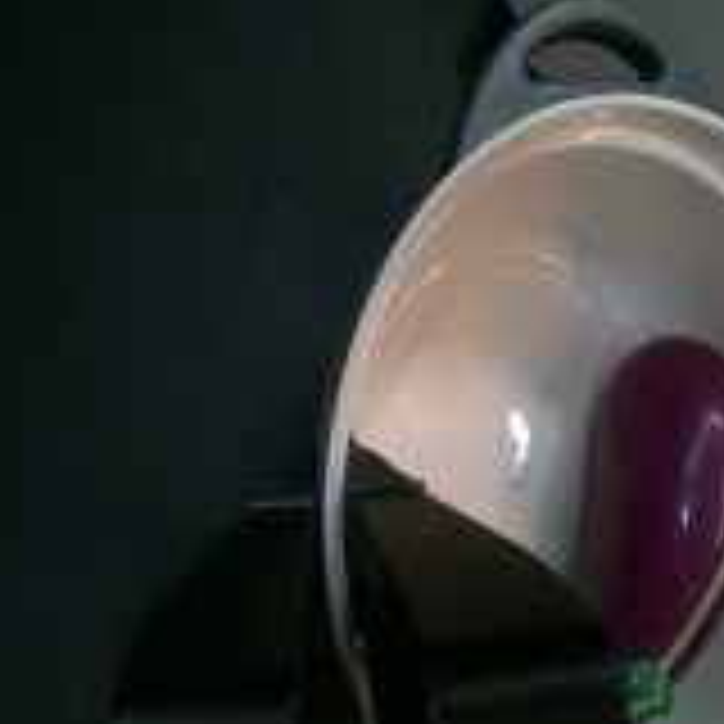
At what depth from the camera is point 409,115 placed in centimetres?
21.6

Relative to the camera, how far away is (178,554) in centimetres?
19.6

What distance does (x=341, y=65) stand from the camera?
0.216 m

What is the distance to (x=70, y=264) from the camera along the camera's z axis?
0.665 feet

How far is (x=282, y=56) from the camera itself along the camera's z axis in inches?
8.45

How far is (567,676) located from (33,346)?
0.568 ft

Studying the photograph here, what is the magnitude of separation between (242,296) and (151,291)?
26 mm

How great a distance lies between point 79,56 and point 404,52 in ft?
0.325

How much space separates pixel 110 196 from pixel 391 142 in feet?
0.277

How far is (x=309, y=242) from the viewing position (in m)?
0.209

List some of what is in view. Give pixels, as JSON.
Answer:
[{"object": "pot", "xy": [495, 341]}]

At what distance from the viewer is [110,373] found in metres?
0.200

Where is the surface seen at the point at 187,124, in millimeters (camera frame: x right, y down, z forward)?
(-52, -54, 210)

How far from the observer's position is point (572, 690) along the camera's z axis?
7.3cm

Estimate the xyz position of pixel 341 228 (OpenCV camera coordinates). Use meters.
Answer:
(-0.006, -0.030, 0.210)
